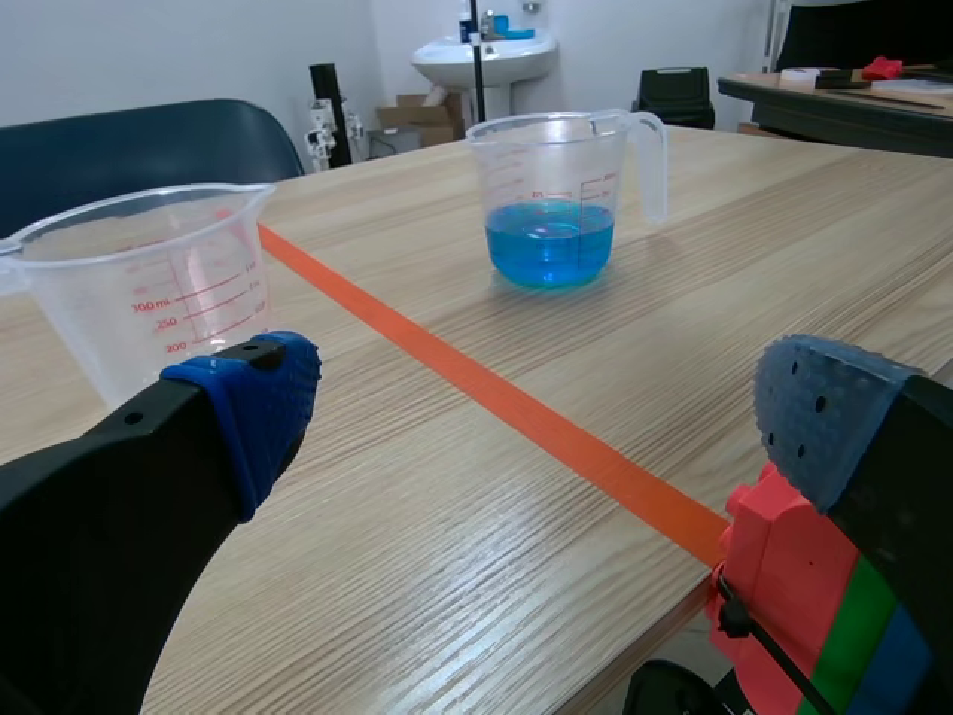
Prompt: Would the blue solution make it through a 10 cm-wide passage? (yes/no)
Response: Yes

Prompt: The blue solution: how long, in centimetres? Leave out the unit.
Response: 7.2

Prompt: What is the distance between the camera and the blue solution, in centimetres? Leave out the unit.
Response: 33.0

